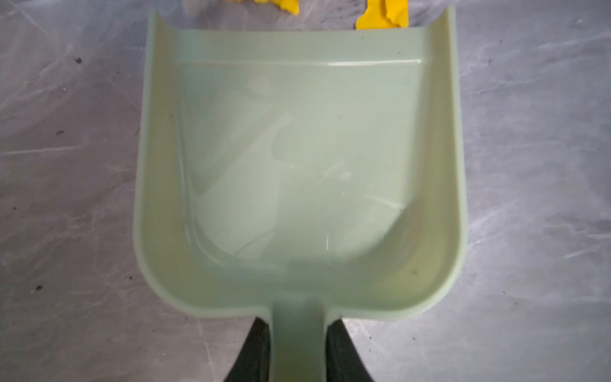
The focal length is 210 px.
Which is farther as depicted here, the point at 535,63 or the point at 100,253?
the point at 100,253

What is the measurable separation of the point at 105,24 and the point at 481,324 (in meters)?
0.251

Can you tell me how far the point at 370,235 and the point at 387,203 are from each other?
16 mm

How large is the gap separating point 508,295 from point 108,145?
227 mm

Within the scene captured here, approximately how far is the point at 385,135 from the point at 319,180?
0.114 ft

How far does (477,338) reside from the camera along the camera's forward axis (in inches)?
4.40

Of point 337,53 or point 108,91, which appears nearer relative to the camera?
point 337,53

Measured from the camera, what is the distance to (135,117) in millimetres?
118

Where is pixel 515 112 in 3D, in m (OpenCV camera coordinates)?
(0.106, -0.034, 0.104)

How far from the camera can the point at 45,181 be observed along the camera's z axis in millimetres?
125

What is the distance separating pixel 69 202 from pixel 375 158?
0.171m

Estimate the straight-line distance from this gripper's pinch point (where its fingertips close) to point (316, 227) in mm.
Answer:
35

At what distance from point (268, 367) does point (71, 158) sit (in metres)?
0.149

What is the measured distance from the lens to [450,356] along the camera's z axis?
0.113m

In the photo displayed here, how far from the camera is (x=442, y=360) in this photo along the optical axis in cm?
11.4

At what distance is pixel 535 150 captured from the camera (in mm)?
104

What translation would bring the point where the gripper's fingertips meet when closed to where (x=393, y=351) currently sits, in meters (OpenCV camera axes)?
(0.052, 0.032, 0.021)

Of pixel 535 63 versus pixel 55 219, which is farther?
pixel 55 219

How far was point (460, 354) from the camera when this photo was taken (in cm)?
11.3

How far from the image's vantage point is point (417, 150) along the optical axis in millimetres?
95

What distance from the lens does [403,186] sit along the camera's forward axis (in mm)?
96

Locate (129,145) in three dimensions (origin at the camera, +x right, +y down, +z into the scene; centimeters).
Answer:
(-9.5, -2.2, 12.0)

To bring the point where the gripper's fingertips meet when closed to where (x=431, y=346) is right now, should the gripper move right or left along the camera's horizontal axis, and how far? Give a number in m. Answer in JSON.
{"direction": "right", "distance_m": 0.071}

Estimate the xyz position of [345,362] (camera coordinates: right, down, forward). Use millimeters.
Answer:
(14, 50, 66)

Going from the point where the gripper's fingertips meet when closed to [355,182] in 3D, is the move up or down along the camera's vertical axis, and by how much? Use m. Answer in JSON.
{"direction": "up", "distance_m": 0.053}
